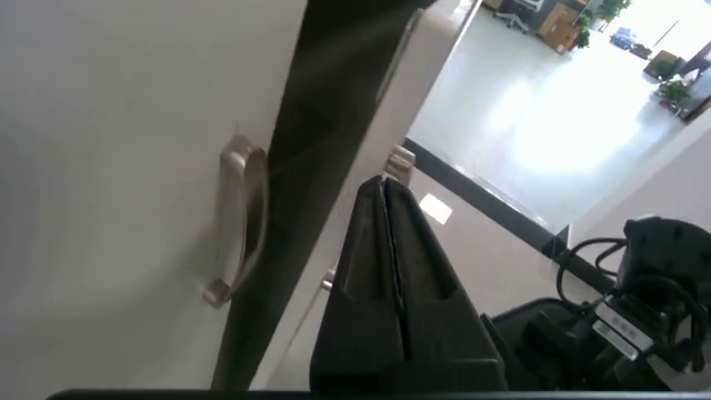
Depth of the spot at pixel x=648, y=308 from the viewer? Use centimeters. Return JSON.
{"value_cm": 25.9}
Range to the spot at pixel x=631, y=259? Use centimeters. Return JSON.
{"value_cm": 28.0}
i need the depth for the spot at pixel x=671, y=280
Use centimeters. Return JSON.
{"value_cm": 25.6}
